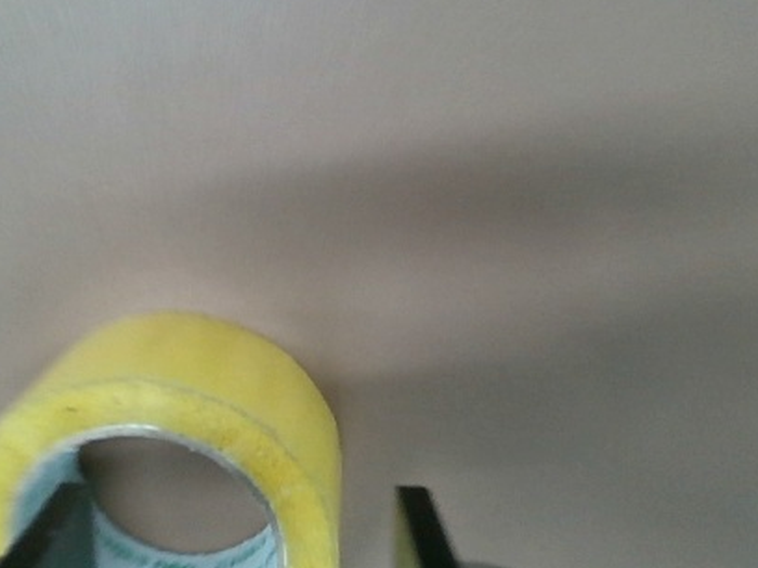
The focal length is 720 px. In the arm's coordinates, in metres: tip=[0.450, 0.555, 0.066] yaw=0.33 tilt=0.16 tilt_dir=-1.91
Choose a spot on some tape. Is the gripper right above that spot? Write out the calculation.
Tape: pixel (238, 394)
Going straight down, the gripper lands at: (258, 482)
Gap right in the image: about -0.006 m
Gap up in the image: about 0.019 m
Image right, in the arm's axes = (cos(yaw), sin(yaw)) = (cos(0.33), sin(0.33)) = (0.946, 0.324)
Image up, in the arm's axes = (-sin(yaw), cos(yaw)) = (-0.324, 0.946)
Move = gap right * image right + gap up * image up = -0.006 * (0.946, 0.324) + 0.019 * (-0.324, 0.946) = (-0.012, 0.016) m
New position = tip + move = (0.450, 0.555) + (-0.012, 0.016) = (0.438, 0.571) m
Length of the move = sqrt((-0.012)^2 + 0.016^2) = 0.02000 m
Lined up (within 0.02 m)? 0.02000 >= 0.02, so no
